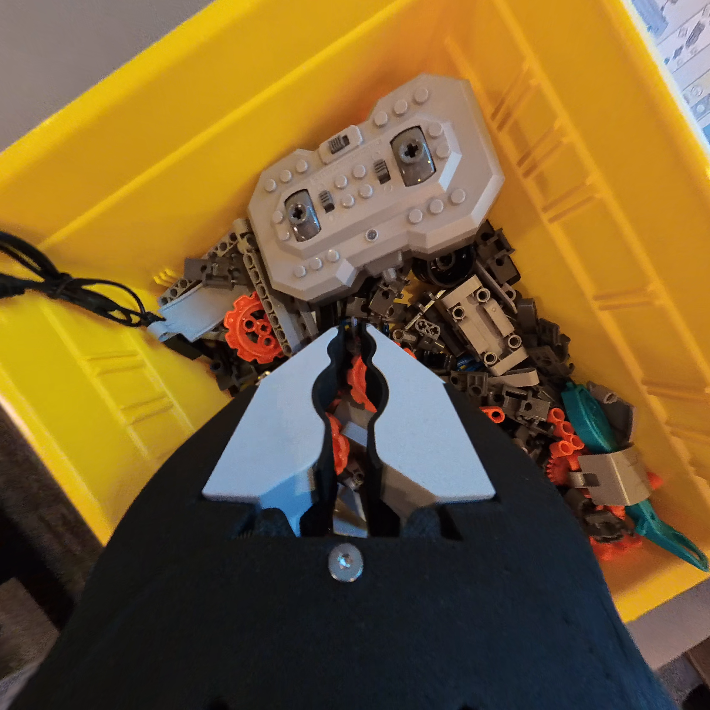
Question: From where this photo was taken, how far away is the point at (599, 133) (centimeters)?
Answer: 10.1 centimeters

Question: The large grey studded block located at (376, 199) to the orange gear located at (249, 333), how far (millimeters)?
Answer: 100 millimeters

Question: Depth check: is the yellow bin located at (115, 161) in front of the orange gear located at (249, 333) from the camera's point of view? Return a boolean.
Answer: True

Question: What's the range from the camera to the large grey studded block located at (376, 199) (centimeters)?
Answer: 11.5 centimeters

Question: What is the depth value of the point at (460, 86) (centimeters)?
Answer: 10.8 centimeters

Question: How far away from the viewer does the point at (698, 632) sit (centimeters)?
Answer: 20.3 centimeters

